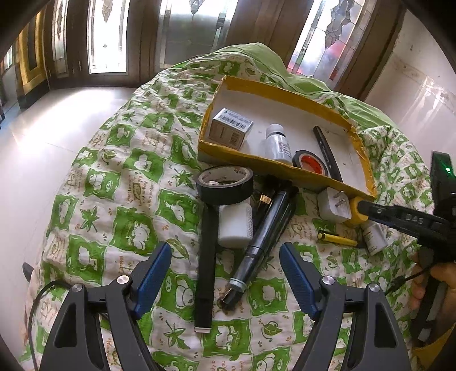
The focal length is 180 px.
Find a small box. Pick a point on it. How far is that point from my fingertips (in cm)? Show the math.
Where the fingertips would meet: pixel (225, 242), depth ≈ 13.1 cm
Small box: pixel (229, 127), depth ≈ 20.5 cm
Ahead = object depth - fingertip depth = 20.5 - 13.1 = 7.4 cm
Right of the fingertips ≈ 0.5 cm
Down from the fingertips ≈ -12.0 cm
Total distance = sqrt(ahead^2 + right^2 + down^2) = sqrt(7.4^2 + 0.5^2 + (-12.0)^2) = 14.1 cm
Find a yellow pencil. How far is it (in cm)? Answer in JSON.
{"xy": [337, 239], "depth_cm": 18.5}
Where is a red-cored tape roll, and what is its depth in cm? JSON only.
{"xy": [310, 161], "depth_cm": 24.4}
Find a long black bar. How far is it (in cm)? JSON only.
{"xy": [205, 265], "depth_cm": 13.7}
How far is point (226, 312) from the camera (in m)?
0.130
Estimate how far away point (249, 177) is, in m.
0.163
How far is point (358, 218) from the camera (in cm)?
19.4
